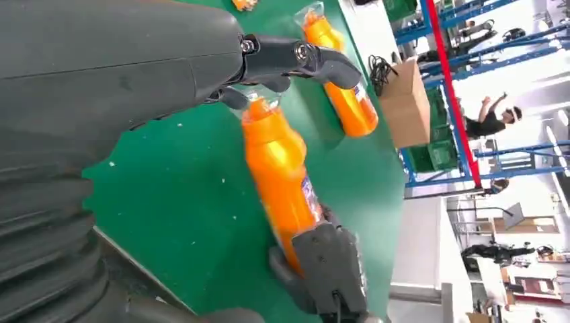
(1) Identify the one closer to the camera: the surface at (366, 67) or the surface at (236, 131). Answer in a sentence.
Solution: Between the surface at (366, 67) and the surface at (236, 131), the one closer to the camera is the surface at (236, 131).
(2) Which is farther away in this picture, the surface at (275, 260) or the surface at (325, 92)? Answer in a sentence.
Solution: Of the two, the surface at (275, 260) and the surface at (325, 92), the farther is the surface at (325, 92).
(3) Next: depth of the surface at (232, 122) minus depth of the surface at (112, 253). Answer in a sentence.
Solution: Taking the surface at (112, 253) as the reference, the surface at (232, 122) is farther away by 13.3 cm.
